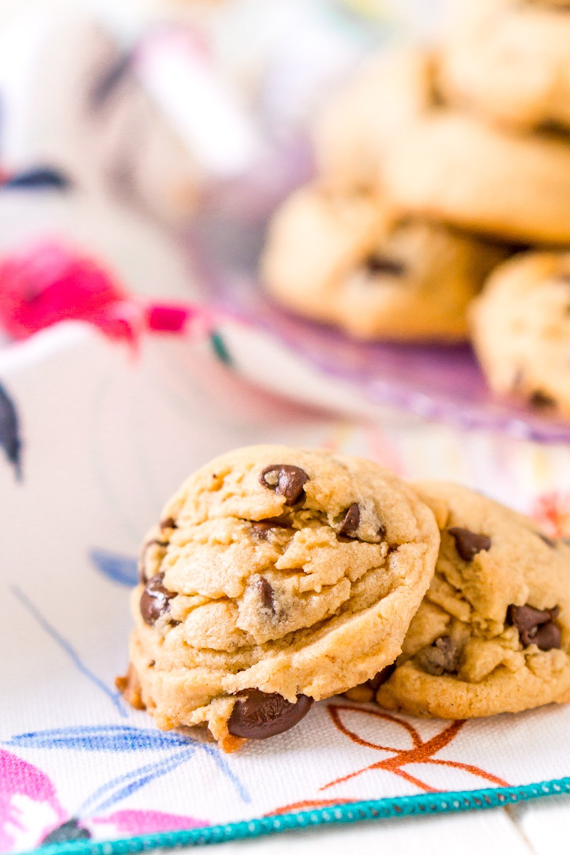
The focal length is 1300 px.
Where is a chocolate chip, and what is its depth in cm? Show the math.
Pixel: (266, 714)
Endpoints: (227, 723), (312, 704)
Span in the image = sqrt((312 - 227)^2 + (723 - 704)^2) = 87 px
Real span ≈ 1.4 cm
Depth = focal length * real span / span in the image = 1300 * 1.4 / 87 = 20.9 cm
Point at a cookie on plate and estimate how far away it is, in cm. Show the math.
Pixel: (275, 589)
Endpoints: (133, 704), (402, 484)
Span in the image = sqrt((402 - 133)^2 + (704 - 484)^2) = 348 px
Real span ≈ 5.7 cm
Depth = focal length * real span / span in the image = 1300 * 5.7 / 348 = 21.3 cm
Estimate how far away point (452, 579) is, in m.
0.225
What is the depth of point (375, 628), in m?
0.208
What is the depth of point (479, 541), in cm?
22.6
